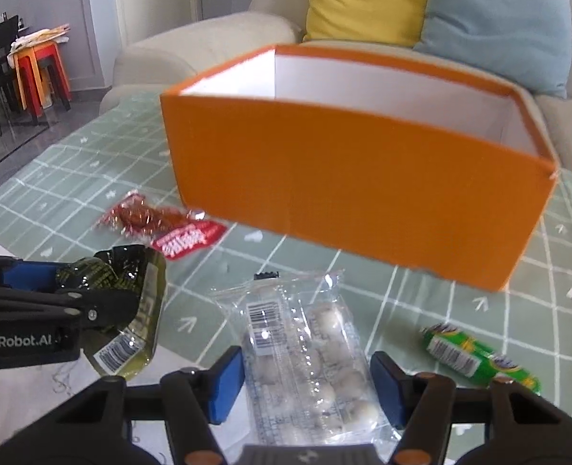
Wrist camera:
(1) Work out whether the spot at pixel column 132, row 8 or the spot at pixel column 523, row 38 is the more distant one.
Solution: The spot at pixel column 132, row 8.
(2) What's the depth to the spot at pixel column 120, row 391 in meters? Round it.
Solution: 0.08 m.
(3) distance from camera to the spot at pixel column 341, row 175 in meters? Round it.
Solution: 0.24 m.
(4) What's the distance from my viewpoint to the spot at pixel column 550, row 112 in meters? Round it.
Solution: 0.61 m.
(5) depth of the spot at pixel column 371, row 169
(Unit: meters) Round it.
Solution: 0.23 m.
